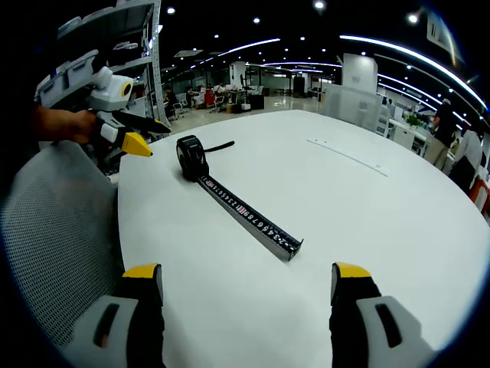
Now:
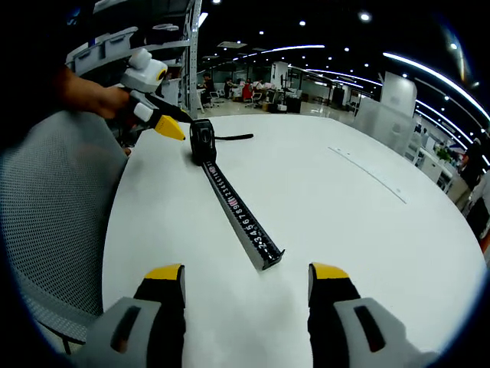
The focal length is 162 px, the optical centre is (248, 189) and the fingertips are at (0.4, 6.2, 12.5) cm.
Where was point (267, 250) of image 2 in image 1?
[287, 244]
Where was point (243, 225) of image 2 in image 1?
[259, 228]
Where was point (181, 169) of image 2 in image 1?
[178, 188]
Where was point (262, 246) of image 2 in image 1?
[282, 241]
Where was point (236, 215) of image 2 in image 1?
[249, 220]
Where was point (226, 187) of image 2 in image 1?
[230, 197]
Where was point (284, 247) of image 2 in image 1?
[299, 237]
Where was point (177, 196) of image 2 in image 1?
[184, 216]
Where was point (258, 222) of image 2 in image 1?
[272, 222]
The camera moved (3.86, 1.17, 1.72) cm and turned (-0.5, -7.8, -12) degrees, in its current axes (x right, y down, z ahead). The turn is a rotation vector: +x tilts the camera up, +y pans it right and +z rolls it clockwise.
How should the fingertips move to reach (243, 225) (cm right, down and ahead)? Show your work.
Match in image 1: (259, 228)
Lens distortion: small
Corrected for the turn = (259, 228) rotated by (0.5, 7.8, 12) degrees = (273, 231)
Disparity in x = 273 - 243 = 30 px
Pixels from centre = 273 - 248 = 25 px
Depth = (focal length · move right - pixels from centre · move ahead) / disparity = (162 · 3.86 - 25 · 1.72) / 30 = (625.32 - 43) / 30 = 582.32 / 30 = 19.4 cm
Right of the camera = (x - centre x) · depth / focal length = (243 - 248) · 19.4 / 162 = -0.6 cm
Down from the camera = (y - centre y) · depth / focal length = (225 - 189) · 19.4 / 162 = 4.3 cm
From the fingertips = (right, down, depth) - fingertips = (-0.6, 4.3, 19.4) - (0.4, 6.2, 12.5) = (-1.0, -1.9, 6.9) cm
Would the fingertips close on that exact spot? no
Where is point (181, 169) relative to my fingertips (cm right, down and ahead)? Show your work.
Match in image 1: (178, 188)
Lens distortion: small
Corrected for the turn = (178, 188) rotated by (0.5, 7.8, 12) degrees = (204, 175)
Disparity in x = 204 - 181 = 23 px
Pixels from centre = 204 - 248 = -44 px
Depth = (focal length · move right - pixels from centre · move ahead) / disparity = (162 · 3.86 - (-44) · 1.72) / 23 = (625.32 - (-75.68)) / 23 = 701 / 23 = 30.5 cm
Right of the camera ≈ -13.4 cm
Down from the camera ≈ -4.1 cm
From the fingertips = (right, down, depth) - fingertips = (-13.4, -4.1, 30.5) - (0.4, 6.2, 12.5) = (-13.8, -10.3, 18.0) cm
Would the fingertips close on that exact spot? no
